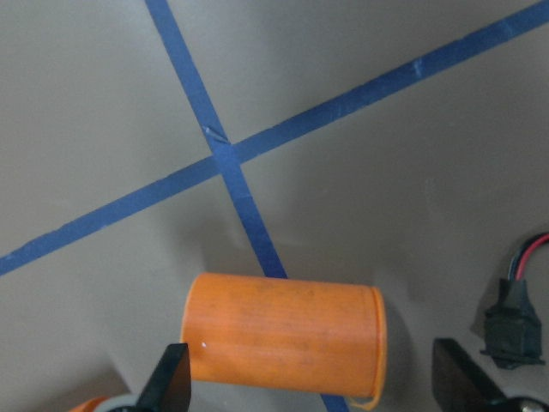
Prompt: Is the orange cylinder at (311, 336) at a distance of less than 20 millimetres from the tips of the gripper fingers?
Response: Yes.

